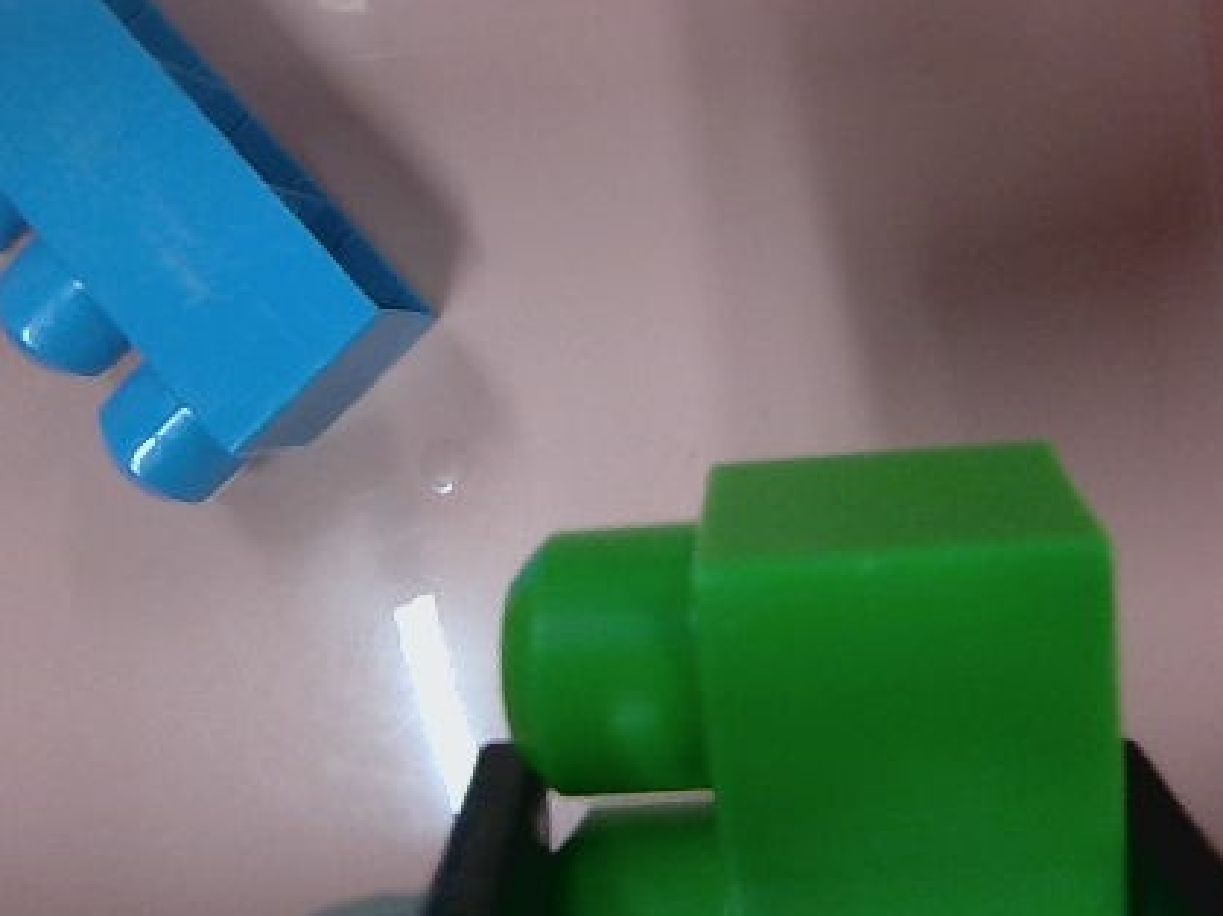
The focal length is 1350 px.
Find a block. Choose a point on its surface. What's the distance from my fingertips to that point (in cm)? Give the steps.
Where the fingertips would meet: pixel (809, 816), depth ≈ 16.0 cm
Block: pixel (185, 252), depth ≈ 23.9 cm
Ahead = object depth - fingertip depth = 23.9 - 16.0 = 7.9 cm
Right of the fingertips ≈ -10.5 cm
Down from the fingertips ≈ -7.0 cm
Total distance = √(ahead² + right² + down²) = √(7.9² + (-10.5)² + (-7.0)²) = 14.9 cm
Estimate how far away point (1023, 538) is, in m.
0.121
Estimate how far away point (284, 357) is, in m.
0.236
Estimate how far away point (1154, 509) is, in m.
0.251
